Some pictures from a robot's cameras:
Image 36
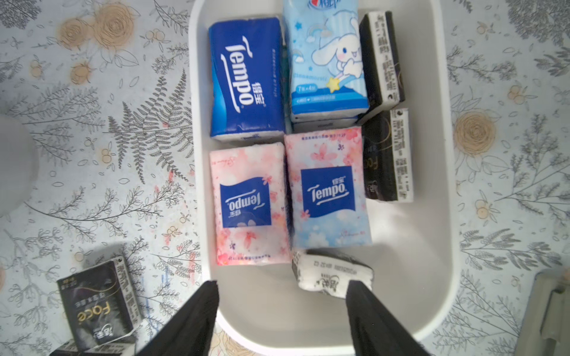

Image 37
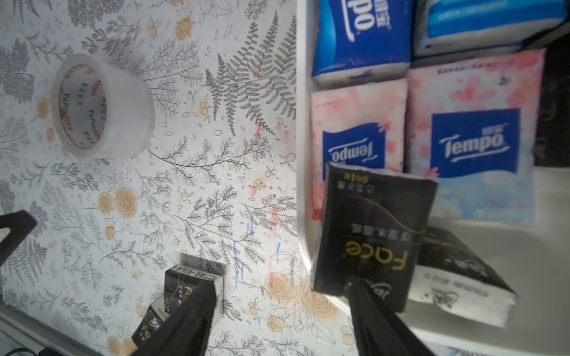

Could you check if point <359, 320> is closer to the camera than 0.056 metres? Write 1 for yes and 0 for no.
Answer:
0
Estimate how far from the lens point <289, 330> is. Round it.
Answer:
Roughly 0.20 metres from the viewpoint.
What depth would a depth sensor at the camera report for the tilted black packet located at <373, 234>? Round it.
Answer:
Roughly 0.09 metres.
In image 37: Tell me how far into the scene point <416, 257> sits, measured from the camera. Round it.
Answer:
Point <416, 257> sits about 0.09 metres away.
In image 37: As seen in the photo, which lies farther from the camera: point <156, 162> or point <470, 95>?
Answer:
Point <156, 162> is more distant.
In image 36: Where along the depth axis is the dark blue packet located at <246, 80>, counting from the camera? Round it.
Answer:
It's roughly 0.13 metres from the lens.
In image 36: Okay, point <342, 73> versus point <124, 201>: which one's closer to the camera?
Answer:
Looks like point <342, 73>.
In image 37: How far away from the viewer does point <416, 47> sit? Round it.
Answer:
The camera is 0.11 metres from point <416, 47>.
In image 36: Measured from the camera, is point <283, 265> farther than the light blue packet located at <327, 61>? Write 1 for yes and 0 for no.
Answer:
1
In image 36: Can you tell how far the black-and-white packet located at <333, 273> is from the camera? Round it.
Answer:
Estimated at 0.13 metres.
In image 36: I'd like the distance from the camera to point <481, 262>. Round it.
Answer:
I'd say 0.19 metres.
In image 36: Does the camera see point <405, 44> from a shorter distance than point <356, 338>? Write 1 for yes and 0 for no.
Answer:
0
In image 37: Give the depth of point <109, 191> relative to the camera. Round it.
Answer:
Estimated at 0.27 metres.
